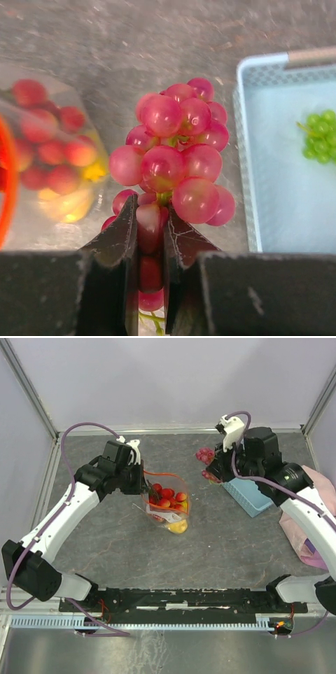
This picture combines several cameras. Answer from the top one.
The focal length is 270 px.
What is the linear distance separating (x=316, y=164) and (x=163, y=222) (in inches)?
14.79

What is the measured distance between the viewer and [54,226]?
1.371 feet

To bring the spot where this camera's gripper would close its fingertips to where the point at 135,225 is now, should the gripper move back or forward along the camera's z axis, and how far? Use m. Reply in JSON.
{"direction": "back", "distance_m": 0.047}

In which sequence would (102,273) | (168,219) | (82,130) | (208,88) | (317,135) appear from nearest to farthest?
(102,273) → (168,219) → (208,88) → (82,130) → (317,135)

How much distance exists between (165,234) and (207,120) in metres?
0.064

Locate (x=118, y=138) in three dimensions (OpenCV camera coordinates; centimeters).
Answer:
(-7.9, -4.6, 43.0)

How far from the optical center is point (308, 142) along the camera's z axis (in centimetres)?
40.5

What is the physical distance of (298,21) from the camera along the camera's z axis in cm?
43.6

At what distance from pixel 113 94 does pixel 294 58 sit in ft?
0.860

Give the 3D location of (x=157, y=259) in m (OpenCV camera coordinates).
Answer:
(-0.004, 0.038, 0.113)

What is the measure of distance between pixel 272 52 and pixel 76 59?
31.3 cm

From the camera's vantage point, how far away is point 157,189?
12.0cm

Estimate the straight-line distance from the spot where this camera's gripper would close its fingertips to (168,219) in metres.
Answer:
0.039

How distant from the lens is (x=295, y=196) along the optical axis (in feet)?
1.349

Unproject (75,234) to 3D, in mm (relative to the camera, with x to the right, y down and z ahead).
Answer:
(-145, 104, 420)

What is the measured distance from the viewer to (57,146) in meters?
0.299

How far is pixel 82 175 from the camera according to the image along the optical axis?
1.084ft

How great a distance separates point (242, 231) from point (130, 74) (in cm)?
30.1

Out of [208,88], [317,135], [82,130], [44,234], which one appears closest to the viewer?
[208,88]

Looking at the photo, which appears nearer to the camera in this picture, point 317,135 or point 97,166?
point 97,166

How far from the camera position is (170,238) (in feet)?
0.297

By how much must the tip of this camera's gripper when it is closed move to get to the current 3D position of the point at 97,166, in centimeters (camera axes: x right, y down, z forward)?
(-8.0, -2.0, 19.1)

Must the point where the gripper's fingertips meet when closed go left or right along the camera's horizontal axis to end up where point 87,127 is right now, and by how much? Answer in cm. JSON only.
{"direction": "left", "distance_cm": 9.6}

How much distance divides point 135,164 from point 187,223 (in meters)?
0.037

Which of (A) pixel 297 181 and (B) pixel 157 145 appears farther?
(A) pixel 297 181

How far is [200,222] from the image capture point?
115 mm

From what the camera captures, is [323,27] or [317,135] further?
[323,27]
